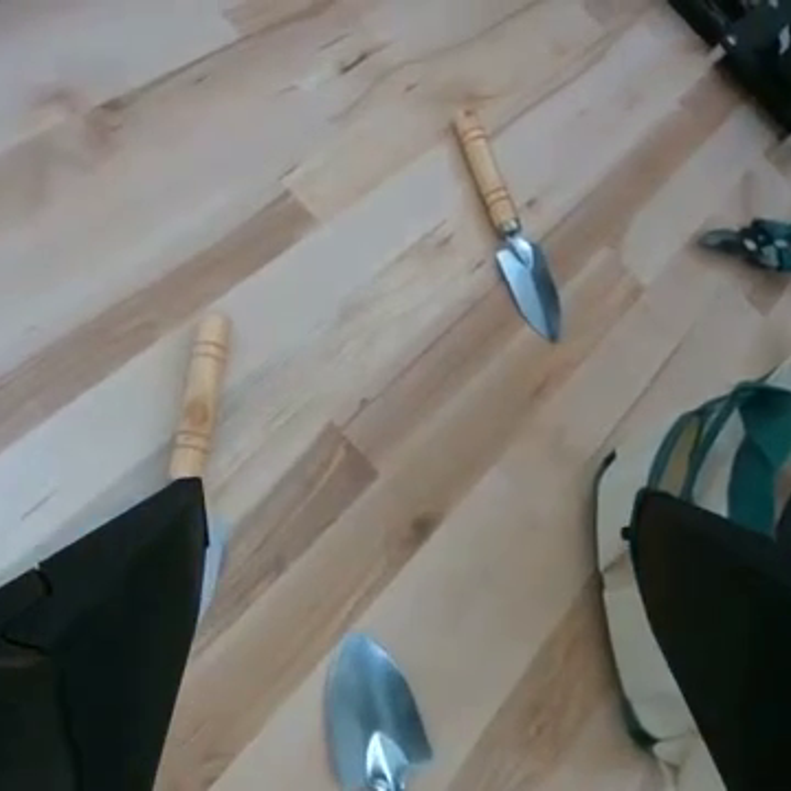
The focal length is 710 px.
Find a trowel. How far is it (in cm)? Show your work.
Position in the image: (376, 734)
Edges: (326, 728), (414, 699)
Apparent size = sqrt((414 - 326)^2 + (728 - 699)^2) = 93 px
Physical size ≈ 4.6 cm
Distance from the camera = focal length * physical size / apparent size = 710 * 4.6 / 93 = 35.1 cm
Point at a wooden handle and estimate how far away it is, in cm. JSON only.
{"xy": [469, 128], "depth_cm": 49.7}
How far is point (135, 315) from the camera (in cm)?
37.4
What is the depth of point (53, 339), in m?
0.354
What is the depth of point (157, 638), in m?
0.084
